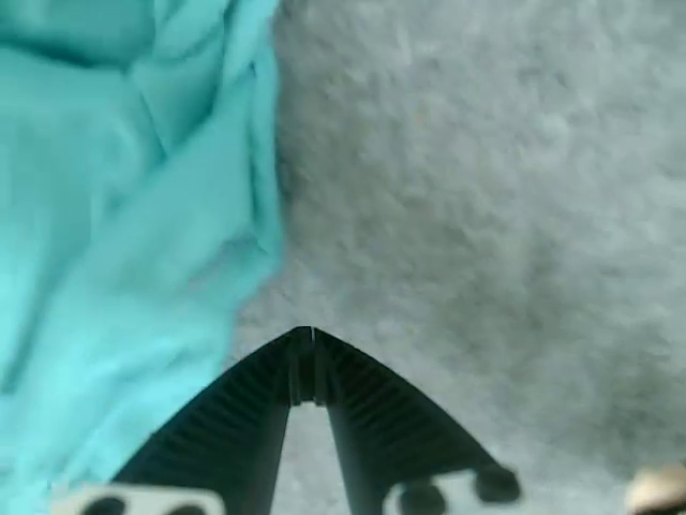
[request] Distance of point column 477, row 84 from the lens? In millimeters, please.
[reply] Close to 137 millimeters.
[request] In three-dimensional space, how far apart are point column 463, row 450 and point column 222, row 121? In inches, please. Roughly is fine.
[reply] Around 4 inches, point to point.
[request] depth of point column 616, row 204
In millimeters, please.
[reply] 156 millimeters, roughly.
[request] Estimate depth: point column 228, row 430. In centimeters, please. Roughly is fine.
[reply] Looks like 9 centimeters.
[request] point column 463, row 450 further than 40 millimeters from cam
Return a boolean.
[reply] True
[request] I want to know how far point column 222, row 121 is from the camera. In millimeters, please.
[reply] Depth: 126 millimeters.
